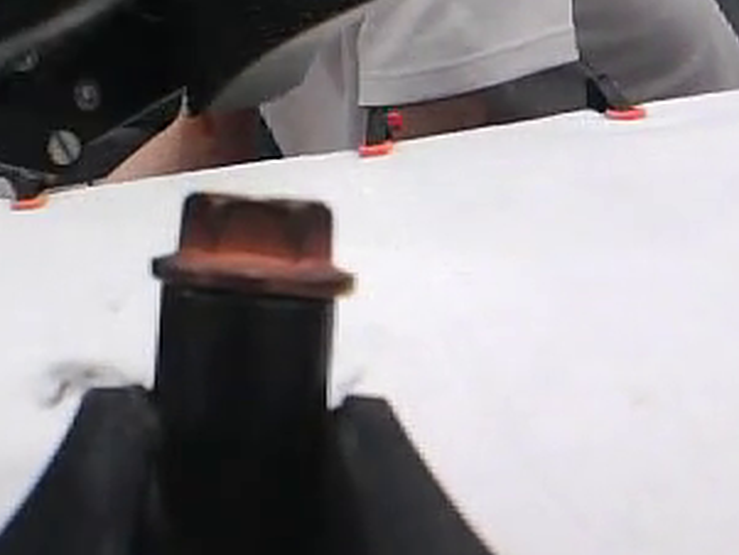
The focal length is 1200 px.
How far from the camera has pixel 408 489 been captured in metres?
0.101

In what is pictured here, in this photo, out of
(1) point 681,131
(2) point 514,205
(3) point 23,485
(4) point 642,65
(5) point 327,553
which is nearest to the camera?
(5) point 327,553

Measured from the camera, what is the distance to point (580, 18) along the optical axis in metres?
0.806

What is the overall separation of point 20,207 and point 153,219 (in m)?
0.088

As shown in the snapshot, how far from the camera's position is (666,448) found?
0.382 m

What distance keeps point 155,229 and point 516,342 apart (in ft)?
0.714

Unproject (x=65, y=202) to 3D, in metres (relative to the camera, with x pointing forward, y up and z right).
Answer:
(0.638, 0.040, -0.165)

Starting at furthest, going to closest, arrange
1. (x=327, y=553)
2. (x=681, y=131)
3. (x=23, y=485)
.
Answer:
(x=681, y=131)
(x=23, y=485)
(x=327, y=553)

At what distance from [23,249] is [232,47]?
430 mm

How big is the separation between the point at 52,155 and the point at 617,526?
20.8cm

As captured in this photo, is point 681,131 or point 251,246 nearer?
point 251,246

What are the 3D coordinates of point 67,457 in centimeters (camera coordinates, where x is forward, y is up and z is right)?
(10.3, -1.6, -2.6)

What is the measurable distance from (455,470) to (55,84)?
215 millimetres

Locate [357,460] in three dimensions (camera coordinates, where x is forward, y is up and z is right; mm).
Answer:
(104, -15, -1)

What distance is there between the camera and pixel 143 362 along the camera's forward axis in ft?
1.494

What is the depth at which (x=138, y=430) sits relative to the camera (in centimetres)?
10.6

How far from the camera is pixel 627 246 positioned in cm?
52.8

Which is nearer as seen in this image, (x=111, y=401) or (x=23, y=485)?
(x=111, y=401)

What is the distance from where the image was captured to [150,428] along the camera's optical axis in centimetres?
10.8

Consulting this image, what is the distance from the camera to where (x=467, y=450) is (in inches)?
15.22

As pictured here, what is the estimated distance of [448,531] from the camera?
0.318 ft

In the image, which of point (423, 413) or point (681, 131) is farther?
point (681, 131)

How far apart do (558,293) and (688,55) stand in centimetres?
41.7
